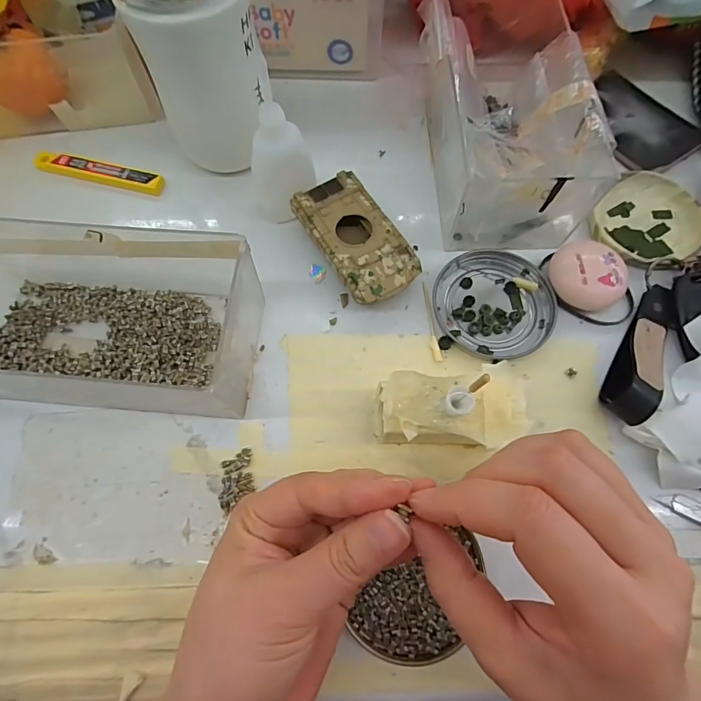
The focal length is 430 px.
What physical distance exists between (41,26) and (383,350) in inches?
16.16

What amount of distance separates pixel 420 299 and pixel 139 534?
0.224 meters

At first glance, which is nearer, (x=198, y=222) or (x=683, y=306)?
(x=683, y=306)

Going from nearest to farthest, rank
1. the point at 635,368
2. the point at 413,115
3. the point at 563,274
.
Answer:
the point at 635,368
the point at 563,274
the point at 413,115

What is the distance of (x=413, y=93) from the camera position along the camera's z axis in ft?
1.209

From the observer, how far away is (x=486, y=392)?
23.9cm

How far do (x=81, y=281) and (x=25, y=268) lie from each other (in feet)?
0.133

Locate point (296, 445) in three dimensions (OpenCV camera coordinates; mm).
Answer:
(-32, 57, 260)

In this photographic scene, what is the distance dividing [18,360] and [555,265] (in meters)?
0.353

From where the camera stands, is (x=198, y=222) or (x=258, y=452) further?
(x=198, y=222)

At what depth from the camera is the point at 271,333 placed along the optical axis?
0.941ft

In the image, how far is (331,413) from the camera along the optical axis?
0.268m

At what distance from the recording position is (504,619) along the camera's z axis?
150 mm

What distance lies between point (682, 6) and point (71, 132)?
473 mm

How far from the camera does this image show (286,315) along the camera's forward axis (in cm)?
29.1

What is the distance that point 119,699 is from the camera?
0.211 metres

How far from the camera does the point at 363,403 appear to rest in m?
0.271

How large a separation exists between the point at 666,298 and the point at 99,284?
381 millimetres

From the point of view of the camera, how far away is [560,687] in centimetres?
13.9

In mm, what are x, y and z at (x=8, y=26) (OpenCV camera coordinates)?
(-259, -246, 324)

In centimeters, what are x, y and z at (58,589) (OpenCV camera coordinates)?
(-15.6, 12.7, 23.1)

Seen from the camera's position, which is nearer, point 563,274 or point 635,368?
point 635,368

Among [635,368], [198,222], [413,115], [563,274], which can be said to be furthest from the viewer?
[413,115]
